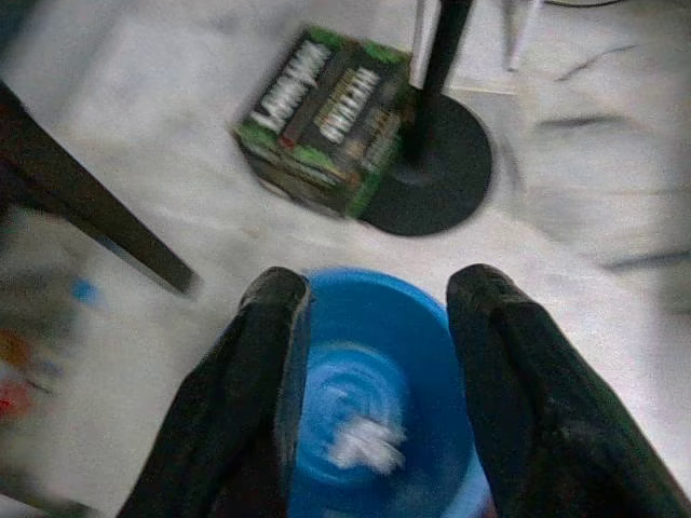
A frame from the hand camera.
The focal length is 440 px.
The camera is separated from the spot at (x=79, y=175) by 38 centimetres.
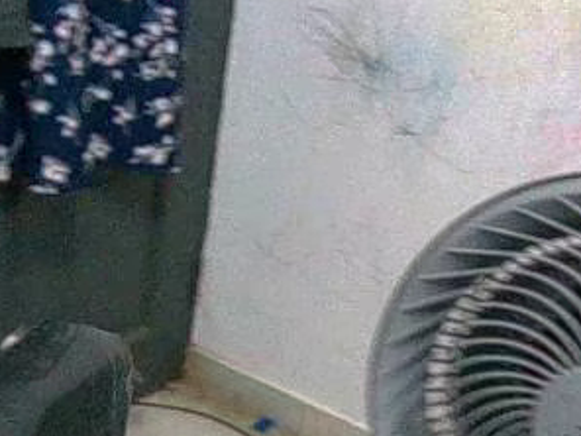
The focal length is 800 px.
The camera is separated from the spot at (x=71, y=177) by 97 centimetres.
